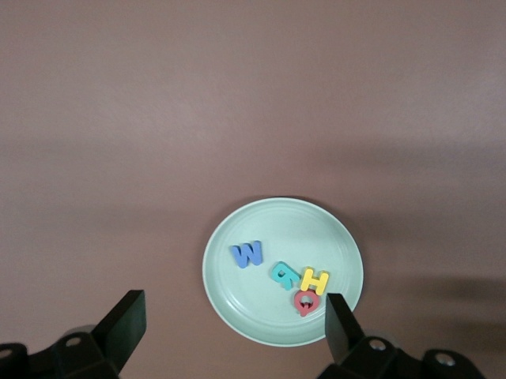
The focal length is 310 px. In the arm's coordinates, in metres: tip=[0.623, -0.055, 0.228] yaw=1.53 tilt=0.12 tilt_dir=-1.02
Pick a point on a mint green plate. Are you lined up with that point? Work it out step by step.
Mint green plate: pixel (301, 236)
Going straight down, the gripper lands at: (264, 214)
Error right in the picture ≈ 0.046 m
Error up in the picture ≈ -0.030 m
Picture right, in the arm's axes = (cos(yaw), sin(yaw)) = (cos(1.53), sin(1.53)) = (0.041, 0.999)
Picture up, in the arm's axes = (-sin(yaw), cos(yaw)) = (-0.999, 0.041)
Move = error right * picture right + error up * picture up = 0.046 * (0.041, 0.999) + (-0.030) * (-0.999, 0.041) = (0.032, 0.045) m
Target = tip + move = (0.623, -0.055) + (0.032, 0.045) = (0.655, -0.010) m
Distance to move = sqrt(0.032^2 + 0.045^2) = 0.055 m
Lined up (within 0.02 m)? 0.055 >= 0.02, so no
